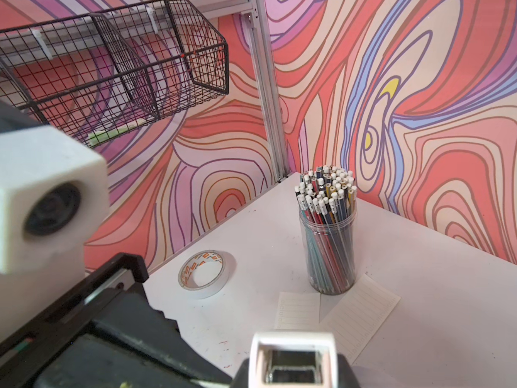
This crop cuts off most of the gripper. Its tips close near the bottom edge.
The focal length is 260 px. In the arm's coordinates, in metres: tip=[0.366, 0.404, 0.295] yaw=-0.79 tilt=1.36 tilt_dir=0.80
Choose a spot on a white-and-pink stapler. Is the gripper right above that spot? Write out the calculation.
White-and-pink stapler: pixel (293, 376)
Going straight down, the gripper lands at: (298, 370)
Gap right in the picture ≈ 0.000 m
Gap up in the picture ≈ -0.004 m
Picture right, in the arm's axes = (cos(yaw), sin(yaw)) = (cos(-0.79), sin(-0.79)) = (0.704, -0.710)
Picture up, in the arm's axes = (-sin(yaw), cos(yaw)) = (0.710, 0.704)
Move = gap right × picture right + gap up × picture up = 0.000 × (0.704, -0.710) + (-0.004) × (0.710, 0.704) = (-0.003, -0.003) m
Target = tip + move = (0.366, 0.404) + (-0.003, -0.003) = (0.363, 0.401) m
Distance to move = √((-0.003)² + (-0.003)²) = 0.004 m
Lined up (within 0.02 m)? 0.004 < 0.02, so yes
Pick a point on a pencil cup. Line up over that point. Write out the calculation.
Pencil cup: pixel (329, 235)
Going straight down, the gripper lands at: (298, 370)
Gap right in the picture ≈ 0.027 m
Gap up in the picture ≈ 0.226 m
Picture right, in the arm's axes = (cos(yaw), sin(yaw)) = (cos(-0.79), sin(-0.79)) = (0.704, -0.710)
Picture up, in the arm's axes = (-sin(yaw), cos(yaw)) = (0.710, 0.704)
Move = gap right × picture right + gap up × picture up = 0.027 × (0.704, -0.710) + 0.226 × (0.710, 0.704) = (0.179, 0.140) m
Target = tip + move = (0.366, 0.404) + (0.179, 0.140) = (0.545, 0.544) m
Distance to move = √(0.179² + 0.140²) = 0.227 m
Lined up to begin with (within 0.02 m)? 0.227 ≥ 0.02, so no
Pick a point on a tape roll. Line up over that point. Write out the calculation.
Tape roll: pixel (202, 272)
Going straight down, the gripper lands at: (298, 370)
Gap right in the picture ≈ -0.212 m
Gap up in the picture ≈ 0.289 m
Picture right, in the arm's axes = (cos(yaw), sin(yaw)) = (cos(-0.79), sin(-0.79)) = (0.704, -0.710)
Picture up, in the arm's axes = (-sin(yaw), cos(yaw)) = (0.710, 0.704)
Move = gap right × picture right + gap up × picture up = -0.212 × (0.704, -0.710) + 0.289 × (0.710, 0.704) = (0.056, 0.354) m
Target = tip + move = (0.366, 0.404) + (0.056, 0.354) = (0.422, 0.758) m
Distance to move = √(0.056² + 0.354²) = 0.358 m
Lined up to begin with (within 0.02 m)? 0.358 ≥ 0.02, so no
